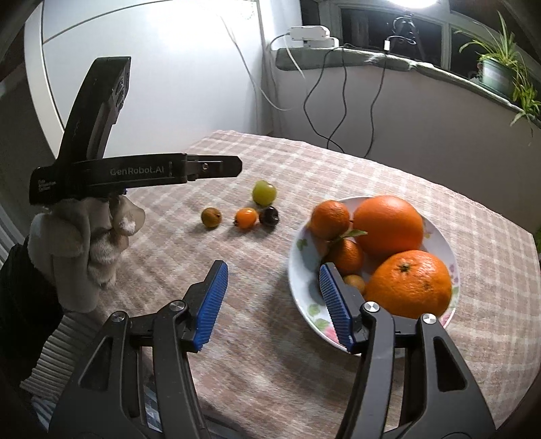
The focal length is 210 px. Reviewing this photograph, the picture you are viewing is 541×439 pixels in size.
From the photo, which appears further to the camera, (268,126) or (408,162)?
(268,126)

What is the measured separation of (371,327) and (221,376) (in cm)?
14.4

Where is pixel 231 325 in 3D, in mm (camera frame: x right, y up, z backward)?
(-38, -104, -170)

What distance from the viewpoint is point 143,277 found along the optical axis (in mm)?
214

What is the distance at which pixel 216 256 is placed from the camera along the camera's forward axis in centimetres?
22.8

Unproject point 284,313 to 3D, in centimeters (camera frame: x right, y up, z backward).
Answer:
(1.1, -9.2, -17.6)

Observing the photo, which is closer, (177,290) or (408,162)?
(177,290)

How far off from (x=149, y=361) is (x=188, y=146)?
474mm

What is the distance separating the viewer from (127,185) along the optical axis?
0.10 meters

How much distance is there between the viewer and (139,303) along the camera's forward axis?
7.42 inches

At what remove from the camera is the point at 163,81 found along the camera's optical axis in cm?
34.5

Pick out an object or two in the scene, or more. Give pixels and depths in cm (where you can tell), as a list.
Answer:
- worktop [304, 337]: 15.7 cm
- floral bowl [301, 270]: 17.7 cm
- small yellowish fruit [355, 282]

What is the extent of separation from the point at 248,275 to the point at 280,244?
5.3 centimetres

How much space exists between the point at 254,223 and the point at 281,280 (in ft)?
0.27

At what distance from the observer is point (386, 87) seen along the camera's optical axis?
1.389 ft

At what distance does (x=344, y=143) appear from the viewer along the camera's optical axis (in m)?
0.62

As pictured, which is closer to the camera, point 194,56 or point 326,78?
point 194,56

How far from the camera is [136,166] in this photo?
4.00 inches
